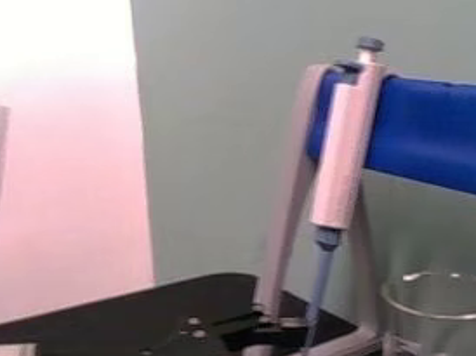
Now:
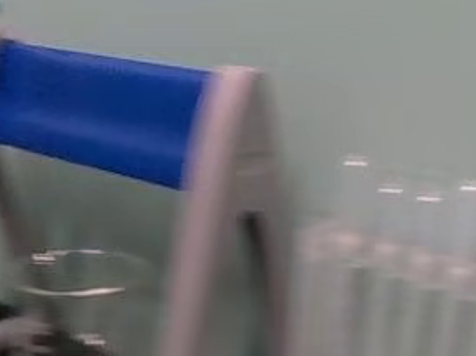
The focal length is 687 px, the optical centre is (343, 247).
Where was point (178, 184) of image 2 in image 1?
out of view
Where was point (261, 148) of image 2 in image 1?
out of view
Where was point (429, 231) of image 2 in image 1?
out of view
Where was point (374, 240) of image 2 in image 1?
out of view
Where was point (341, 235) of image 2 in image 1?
out of view
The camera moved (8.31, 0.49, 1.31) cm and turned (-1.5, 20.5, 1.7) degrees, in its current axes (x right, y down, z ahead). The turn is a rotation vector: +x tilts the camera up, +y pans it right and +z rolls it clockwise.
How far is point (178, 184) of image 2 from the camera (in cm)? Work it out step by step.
Same point in image 1: out of view, so can't triangulate
Estimated depth ≈ 39.0 cm
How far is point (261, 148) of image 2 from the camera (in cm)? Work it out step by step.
Same point in image 1: out of view, so can't triangulate
Estimated depth ≈ 39.0 cm
